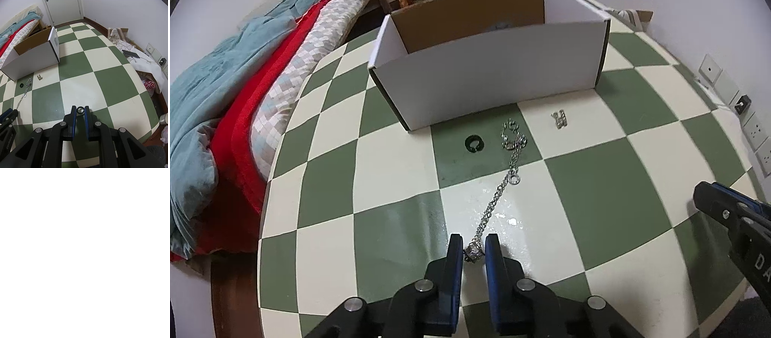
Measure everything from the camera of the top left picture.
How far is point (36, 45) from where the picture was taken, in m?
0.22 m from the camera.
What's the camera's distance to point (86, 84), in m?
Looks like 0.15 m.
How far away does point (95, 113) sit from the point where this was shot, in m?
Estimated at 0.13 m.
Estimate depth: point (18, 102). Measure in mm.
148 mm.
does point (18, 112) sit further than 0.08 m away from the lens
Yes.
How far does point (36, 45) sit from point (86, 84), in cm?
23 cm
